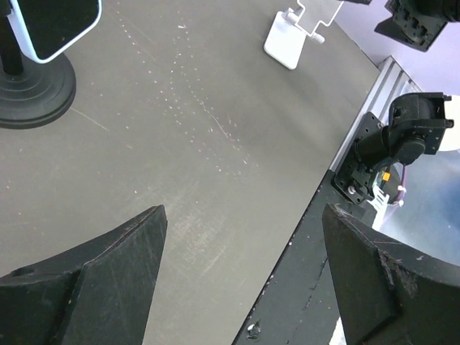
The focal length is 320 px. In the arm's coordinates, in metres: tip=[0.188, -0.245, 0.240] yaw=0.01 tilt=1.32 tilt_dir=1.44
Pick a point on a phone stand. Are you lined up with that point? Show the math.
Phone stand: pixel (23, 94)
Going straight down, the gripper lands at: (146, 267)
Gap right in the image ≈ -0.145 m
Gap up in the image ≈ 0.154 m
Image right, in the arm's axes = (cos(yaw), sin(yaw)) = (cos(0.01), sin(0.01)) = (1.000, 0.010)
Image up, in the arm's axes = (-sin(yaw), cos(yaw)) = (-0.010, 1.000)
Move = gap right × image right + gap up × image up = -0.145 × (1.000, 0.010) + 0.154 × (-0.010, 1.000) = (-0.147, 0.153) m
Goal = tip + move = (0.188, -0.245) + (-0.147, 0.153) = (0.041, -0.092) m
Length of the move = √((-0.147)² + 0.153²) = 0.212 m
Lined up (within 0.02 m)? 0.212 ≥ 0.02, so no
